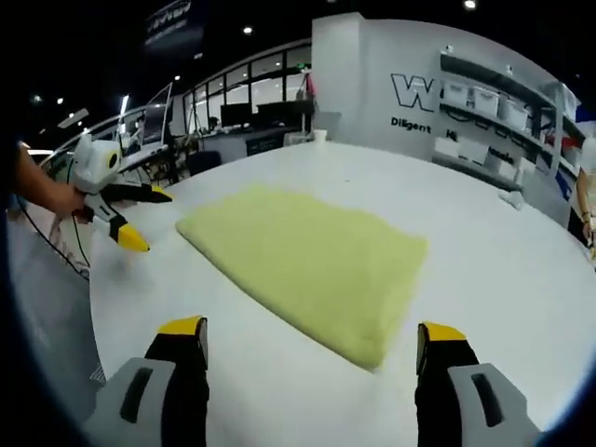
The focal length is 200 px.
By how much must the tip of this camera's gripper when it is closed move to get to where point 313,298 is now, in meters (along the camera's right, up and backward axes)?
(-0.007, -0.012, -0.065)

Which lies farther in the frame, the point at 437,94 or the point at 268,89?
the point at 268,89

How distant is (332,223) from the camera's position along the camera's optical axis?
0.306 meters

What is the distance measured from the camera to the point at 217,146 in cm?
218.6

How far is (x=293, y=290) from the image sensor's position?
202mm

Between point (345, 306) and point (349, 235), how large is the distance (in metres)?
0.121

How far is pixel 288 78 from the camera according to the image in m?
2.914

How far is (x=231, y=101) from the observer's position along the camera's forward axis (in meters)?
3.826

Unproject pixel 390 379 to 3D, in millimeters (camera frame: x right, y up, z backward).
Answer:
(66, -120, -118)

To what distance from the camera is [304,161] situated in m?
0.649

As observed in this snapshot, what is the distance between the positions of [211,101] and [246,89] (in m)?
1.505

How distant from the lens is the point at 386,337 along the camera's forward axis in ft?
0.496

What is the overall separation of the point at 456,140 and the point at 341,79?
1577 mm

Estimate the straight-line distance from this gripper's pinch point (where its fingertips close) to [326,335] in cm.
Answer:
4.7

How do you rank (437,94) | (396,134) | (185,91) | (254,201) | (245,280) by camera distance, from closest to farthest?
(245,280), (254,201), (437,94), (396,134), (185,91)

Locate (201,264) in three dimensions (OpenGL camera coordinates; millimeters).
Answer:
(-142, -43, -231)

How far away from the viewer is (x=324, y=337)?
156 mm

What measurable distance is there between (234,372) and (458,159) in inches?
85.69

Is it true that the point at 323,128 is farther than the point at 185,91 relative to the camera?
No

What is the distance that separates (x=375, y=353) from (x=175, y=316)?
202 mm

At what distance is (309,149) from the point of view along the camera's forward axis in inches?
33.37

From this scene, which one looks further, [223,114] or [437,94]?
[223,114]

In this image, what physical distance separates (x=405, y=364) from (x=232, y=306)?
0.175 m

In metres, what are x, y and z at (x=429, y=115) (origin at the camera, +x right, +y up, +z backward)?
(1.482, 1.439, -1.779)

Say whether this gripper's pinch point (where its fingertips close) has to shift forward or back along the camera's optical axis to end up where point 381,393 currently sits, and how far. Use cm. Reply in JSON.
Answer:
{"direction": "back", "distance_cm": 1.9}

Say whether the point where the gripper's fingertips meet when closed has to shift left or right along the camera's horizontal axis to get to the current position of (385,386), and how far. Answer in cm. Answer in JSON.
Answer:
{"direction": "right", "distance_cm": 4.9}

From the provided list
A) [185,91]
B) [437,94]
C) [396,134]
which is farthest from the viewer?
[185,91]
